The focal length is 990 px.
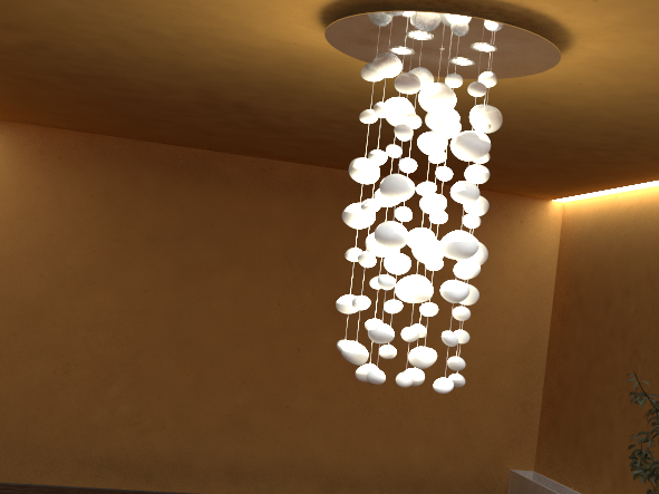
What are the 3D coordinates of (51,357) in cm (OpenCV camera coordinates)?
(-234, 94, 846)

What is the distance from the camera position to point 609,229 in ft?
27.6

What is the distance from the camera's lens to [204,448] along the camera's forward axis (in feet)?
28.5

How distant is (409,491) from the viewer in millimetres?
9034

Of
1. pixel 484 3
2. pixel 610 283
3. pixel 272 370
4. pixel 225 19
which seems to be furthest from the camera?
pixel 272 370

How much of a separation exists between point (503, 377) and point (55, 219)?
427cm

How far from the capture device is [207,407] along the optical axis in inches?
342

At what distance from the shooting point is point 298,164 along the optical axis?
8927 mm

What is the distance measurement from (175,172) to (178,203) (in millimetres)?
270

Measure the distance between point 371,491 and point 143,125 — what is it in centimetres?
383

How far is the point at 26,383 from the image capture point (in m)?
8.42

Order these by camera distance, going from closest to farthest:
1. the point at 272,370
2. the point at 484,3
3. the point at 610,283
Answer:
1. the point at 484,3
2. the point at 610,283
3. the point at 272,370

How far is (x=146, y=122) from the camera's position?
7.63 meters

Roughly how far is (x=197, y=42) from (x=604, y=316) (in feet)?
15.5

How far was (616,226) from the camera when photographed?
8.30 meters

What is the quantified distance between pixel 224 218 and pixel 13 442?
259 cm

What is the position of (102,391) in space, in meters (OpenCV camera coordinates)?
(-1.94, 1.24, 8.53)

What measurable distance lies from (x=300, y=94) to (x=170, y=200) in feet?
10.1

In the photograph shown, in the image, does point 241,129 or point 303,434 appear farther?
point 303,434

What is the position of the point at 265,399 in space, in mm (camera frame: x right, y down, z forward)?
(-566, 1363, 8799)

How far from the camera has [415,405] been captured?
9.07m

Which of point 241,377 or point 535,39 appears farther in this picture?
point 241,377

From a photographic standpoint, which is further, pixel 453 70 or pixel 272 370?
pixel 272 370
